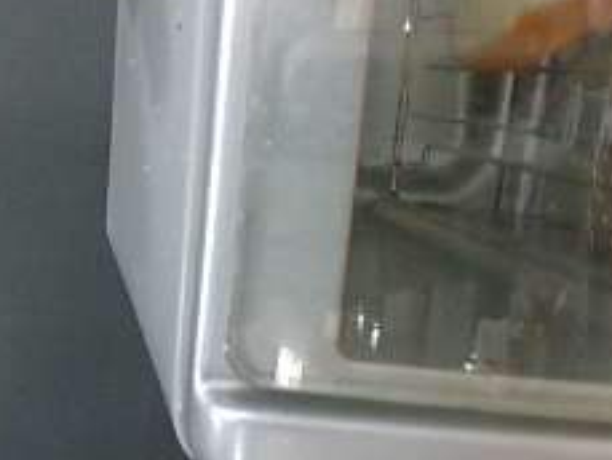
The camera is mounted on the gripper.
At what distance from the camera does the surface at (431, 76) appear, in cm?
33.6 cm
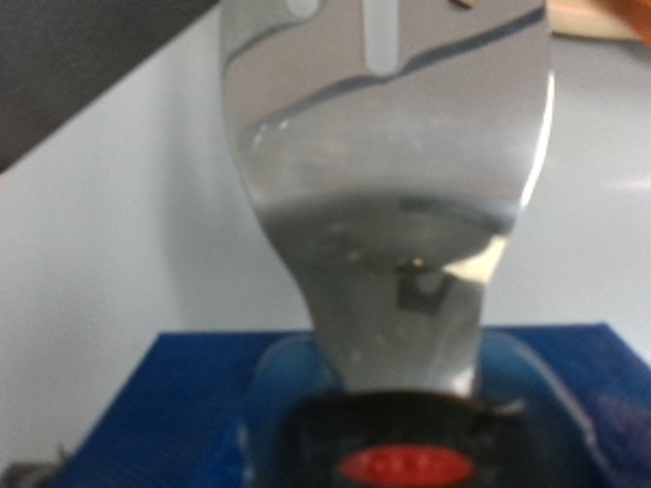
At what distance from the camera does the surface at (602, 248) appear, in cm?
15.9 cm
